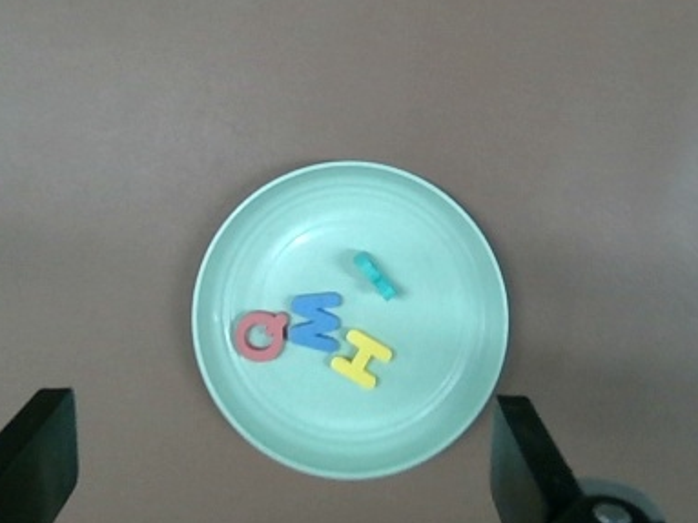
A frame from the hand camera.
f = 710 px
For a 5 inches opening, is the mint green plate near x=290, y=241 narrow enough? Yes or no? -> No
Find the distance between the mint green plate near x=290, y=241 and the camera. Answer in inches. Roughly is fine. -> Roughly 19 inches
